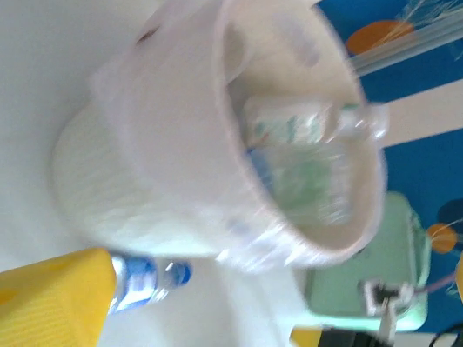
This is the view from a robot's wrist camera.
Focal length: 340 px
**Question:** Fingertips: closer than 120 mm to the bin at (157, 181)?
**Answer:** Nope.

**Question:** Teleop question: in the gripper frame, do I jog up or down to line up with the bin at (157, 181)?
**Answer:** You'd move down.

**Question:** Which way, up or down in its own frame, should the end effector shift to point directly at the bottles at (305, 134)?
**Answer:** Shift down.

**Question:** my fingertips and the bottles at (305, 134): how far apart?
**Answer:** Distance is 288 mm.

